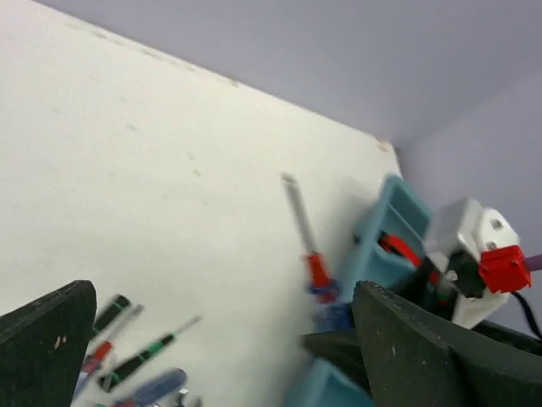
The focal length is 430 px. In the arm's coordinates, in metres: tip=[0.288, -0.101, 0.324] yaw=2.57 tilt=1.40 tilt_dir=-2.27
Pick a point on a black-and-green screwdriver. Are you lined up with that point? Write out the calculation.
Black-and-green screwdriver: pixel (130, 365)
Going straight down, the gripper lands at: (23, 395)
Gap right in the image ≈ 0.096 m
Gap up in the image ≈ 0.037 m
Image right, in the arm's axes = (cos(yaw), sin(yaw)) = (cos(2.57), sin(2.57)) = (-0.841, 0.541)
Image up, in the arm's axes = (-sin(yaw), cos(yaw)) = (-0.541, -0.841)
Move = gap right × image right + gap up × image up = 0.096 × (-0.841, 0.541) + 0.037 × (-0.541, -0.841) = (-0.101, 0.021) m
New position = tip + move = (0.288, -0.101) + (-0.101, 0.021) = (0.187, -0.080) m
Length of the move = √((-0.101)² + 0.021²) = 0.103 m
Lined up (within 0.02 m)? 0.103 ≥ 0.02, so no
